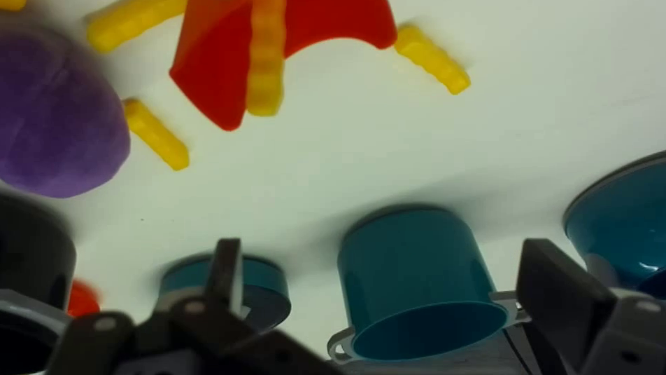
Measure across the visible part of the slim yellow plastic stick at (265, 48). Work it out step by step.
True span ≈ 1.2 cm
Edges: (250, 48), (283, 50)
Span in the image = √((283 - 250)² + (50 - 48)²) = 33 px
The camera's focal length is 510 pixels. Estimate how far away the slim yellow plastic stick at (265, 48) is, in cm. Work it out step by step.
Depth = focal length × true span / span in the image = 510 × 1.2 / 33 = 18.5 cm
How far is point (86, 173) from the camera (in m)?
0.23
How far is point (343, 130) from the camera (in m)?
0.32
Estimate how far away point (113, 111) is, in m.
0.24
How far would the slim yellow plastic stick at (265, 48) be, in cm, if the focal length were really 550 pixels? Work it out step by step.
Depth = focal length × true span / span in the image = 550 × 1.2 / 33 = 20.0 cm
